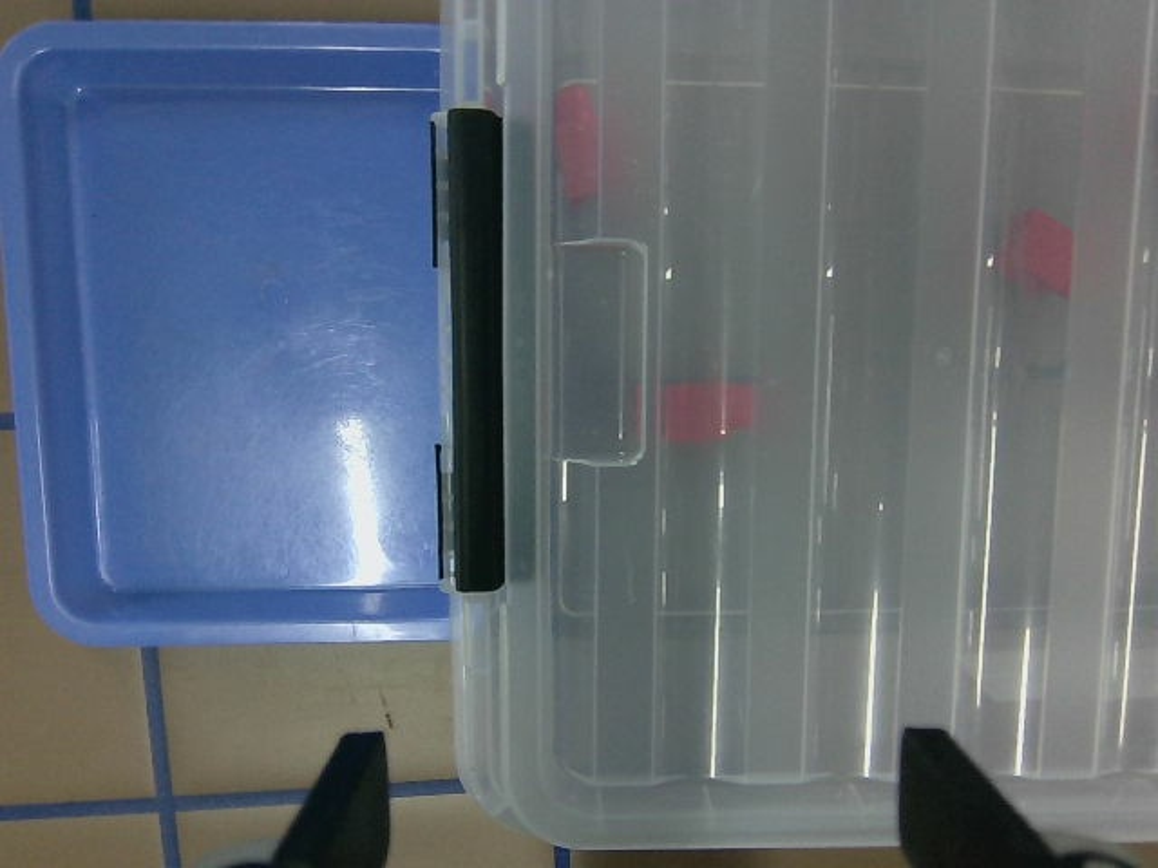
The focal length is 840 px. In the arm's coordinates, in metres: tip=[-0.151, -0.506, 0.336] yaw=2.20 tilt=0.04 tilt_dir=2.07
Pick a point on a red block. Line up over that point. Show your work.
Red block: pixel (576, 122)
Where the gripper would land: (580, 471)
Gap right in the image ~ -0.006 m
Gap up in the image ~ 0.158 m
Image right, in the arm's axes = (cos(yaw), sin(yaw)) = (cos(2.20), sin(2.20)) = (-0.589, 0.808)
Image up, in the arm's axes = (-sin(yaw), cos(yaw)) = (-0.808, -0.589)
Move = gap right * image right + gap up * image up = -0.006 * (-0.589, 0.808) + 0.158 * (-0.808, -0.589) = (-0.124, -0.098) m
Goal = tip + move = (-0.151, -0.506) + (-0.124, -0.098) = (-0.275, -0.604) m
Length of the move = sqrt((-0.124)**2 + (-0.098)**2) = 0.158 m
Lined up before moving (within 0.02 m)? 0.158 >= 0.02, so no
